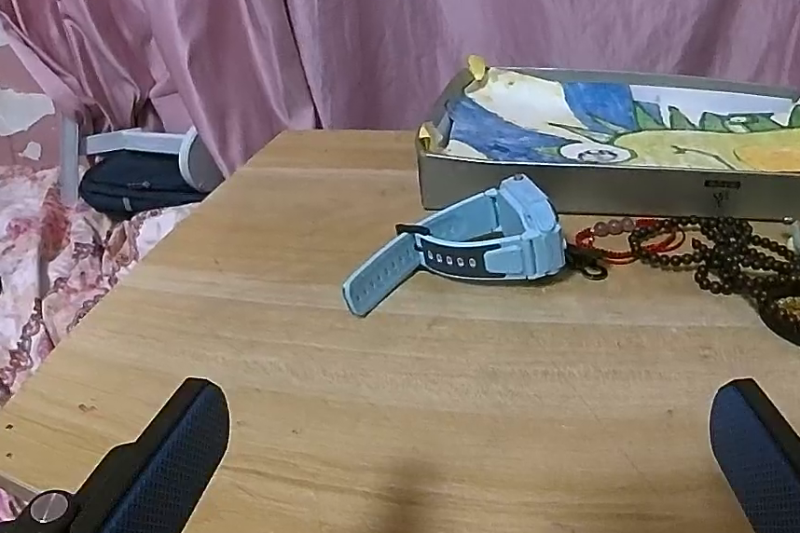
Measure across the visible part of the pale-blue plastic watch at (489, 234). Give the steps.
Real size ≈ 9.1 cm
Opposite edges: (366, 261), (558, 220)
Size in pixels = √((558 − 366)² + (261 − 220)²) = 196 px
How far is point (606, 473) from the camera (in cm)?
17.7
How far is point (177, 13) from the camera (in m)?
0.748
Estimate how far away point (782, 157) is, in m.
0.419
